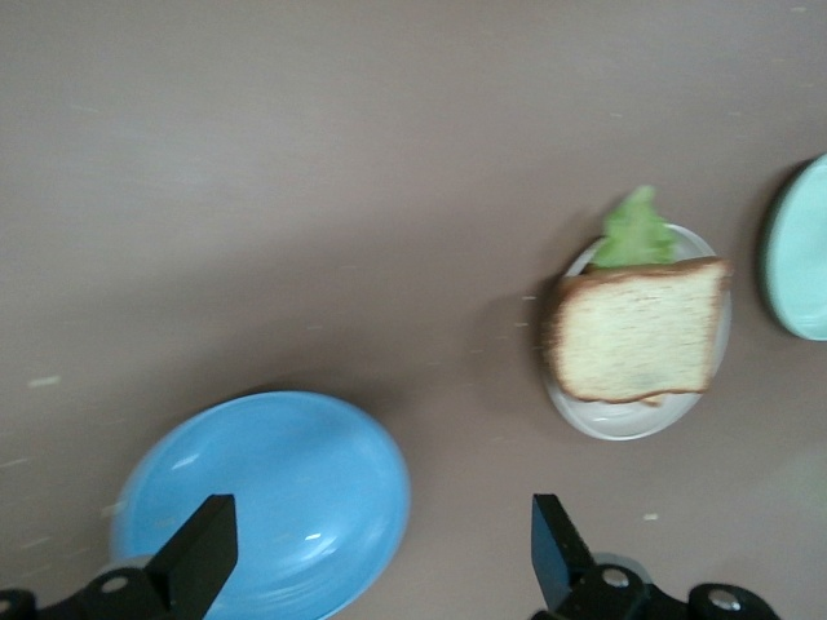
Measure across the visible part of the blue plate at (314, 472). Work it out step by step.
True size ≈ 20.2 cm
Opposite edges: (122, 506), (407, 506)
Size in the image = 407 - 122 = 285 px
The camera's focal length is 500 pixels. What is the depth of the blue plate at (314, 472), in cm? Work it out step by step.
Distance = focal length · true size / size in the image = 500 · 20.2 / 285 = 35.4 cm
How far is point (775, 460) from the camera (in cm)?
58.2
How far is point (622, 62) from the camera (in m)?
0.414
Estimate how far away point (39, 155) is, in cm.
29.6
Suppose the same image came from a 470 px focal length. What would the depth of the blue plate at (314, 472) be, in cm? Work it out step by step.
Distance = focal length · true size / size in the image = 470 · 20.2 / 285 = 33.3 cm
